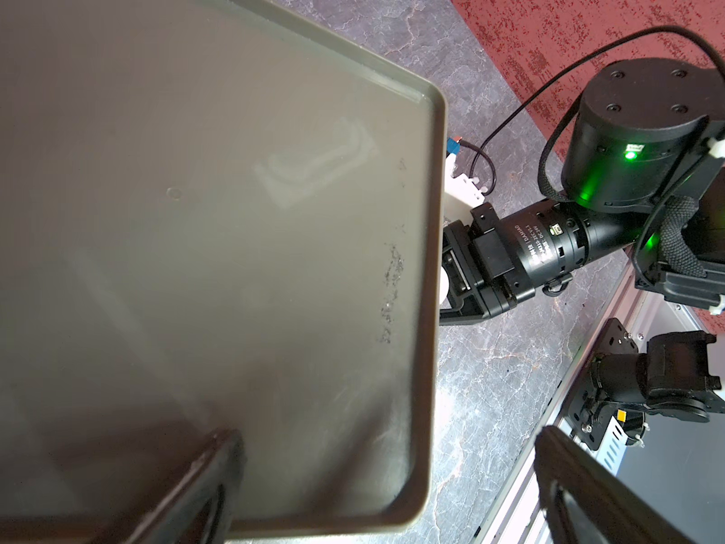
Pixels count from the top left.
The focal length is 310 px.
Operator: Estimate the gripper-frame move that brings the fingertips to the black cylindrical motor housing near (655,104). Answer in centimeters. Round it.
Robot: Right: 14 centimeters, up: 9 centimeters, forward: 11 centimeters
